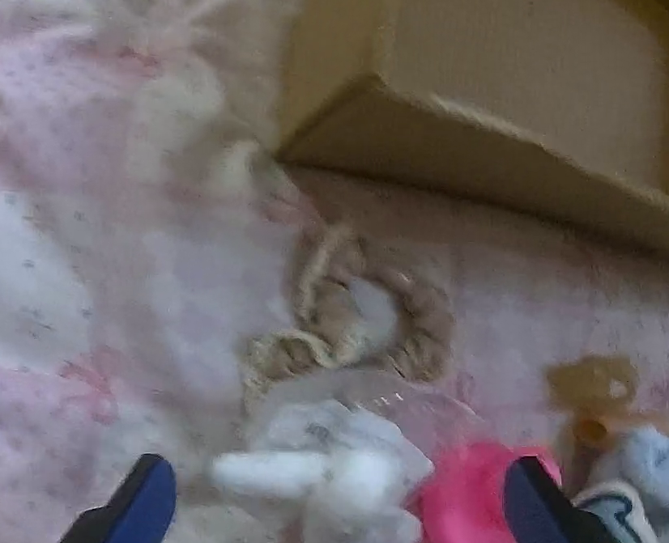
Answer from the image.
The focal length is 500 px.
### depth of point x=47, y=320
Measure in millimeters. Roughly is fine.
Approx. 137 mm.

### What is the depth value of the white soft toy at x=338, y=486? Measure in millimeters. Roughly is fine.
Approx. 111 mm.

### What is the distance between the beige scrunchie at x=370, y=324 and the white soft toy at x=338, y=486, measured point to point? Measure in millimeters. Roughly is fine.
Approx. 65 mm.

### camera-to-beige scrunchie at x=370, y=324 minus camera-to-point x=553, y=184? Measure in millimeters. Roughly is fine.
Approx. 35 mm.

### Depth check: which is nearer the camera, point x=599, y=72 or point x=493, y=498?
Point x=493, y=498.

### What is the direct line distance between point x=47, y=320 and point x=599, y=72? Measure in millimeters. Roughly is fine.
Approx. 275 mm.

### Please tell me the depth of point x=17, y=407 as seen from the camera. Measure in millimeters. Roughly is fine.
Approx. 127 mm.

